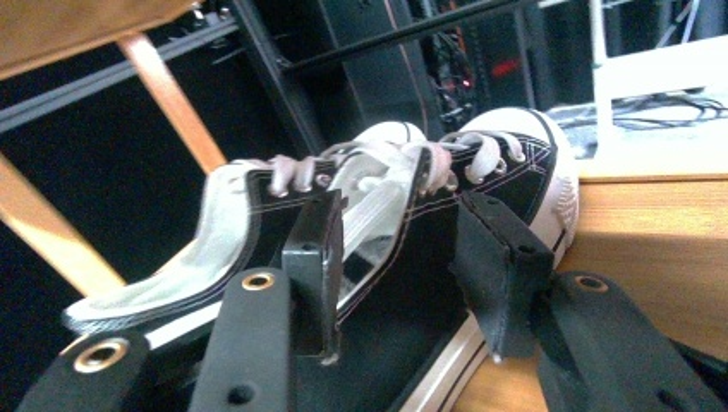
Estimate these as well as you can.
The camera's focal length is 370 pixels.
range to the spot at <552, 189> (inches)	6.9
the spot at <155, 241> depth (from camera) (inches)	44.0
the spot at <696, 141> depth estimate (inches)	56.5
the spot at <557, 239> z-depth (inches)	6.9
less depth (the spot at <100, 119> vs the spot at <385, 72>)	spot at <100, 119>
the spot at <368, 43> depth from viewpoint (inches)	46.3
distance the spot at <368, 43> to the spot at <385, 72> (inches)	12.0
